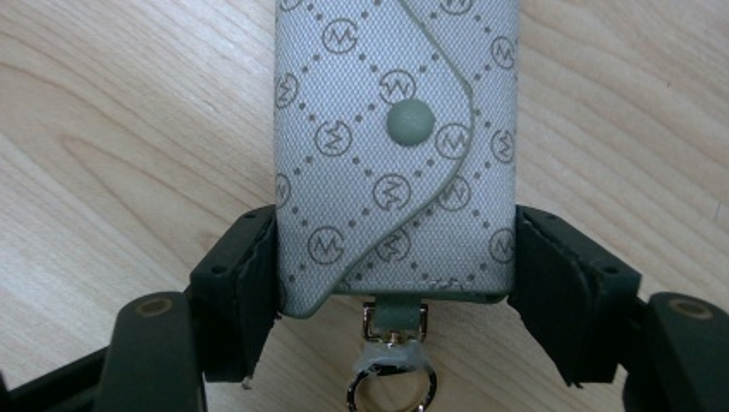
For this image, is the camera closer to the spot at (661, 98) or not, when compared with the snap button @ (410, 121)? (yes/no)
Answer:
no
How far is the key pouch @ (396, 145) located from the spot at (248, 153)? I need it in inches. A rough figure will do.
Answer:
About 2in, straight-line.
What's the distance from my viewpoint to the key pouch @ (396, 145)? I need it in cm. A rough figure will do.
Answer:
Roughly 7cm from the viewpoint.
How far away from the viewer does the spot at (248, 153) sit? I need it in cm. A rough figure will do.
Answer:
Around 11cm.
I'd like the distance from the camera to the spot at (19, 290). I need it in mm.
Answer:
It's roughly 109mm from the lens.
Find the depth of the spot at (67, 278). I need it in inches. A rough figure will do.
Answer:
It's roughly 4in from the lens.
